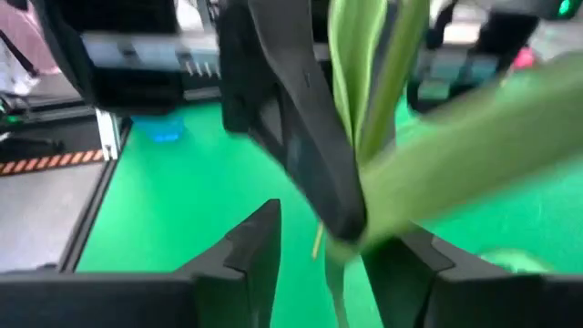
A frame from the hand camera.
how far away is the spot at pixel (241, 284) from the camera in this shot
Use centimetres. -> 4.9 cm
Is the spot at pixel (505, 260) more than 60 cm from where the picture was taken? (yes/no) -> no
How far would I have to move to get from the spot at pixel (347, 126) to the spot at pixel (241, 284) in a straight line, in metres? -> 0.046 m
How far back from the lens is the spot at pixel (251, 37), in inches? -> 3.5 in
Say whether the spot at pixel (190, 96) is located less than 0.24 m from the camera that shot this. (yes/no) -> no
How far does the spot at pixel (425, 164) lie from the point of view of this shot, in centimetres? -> 6.4 cm
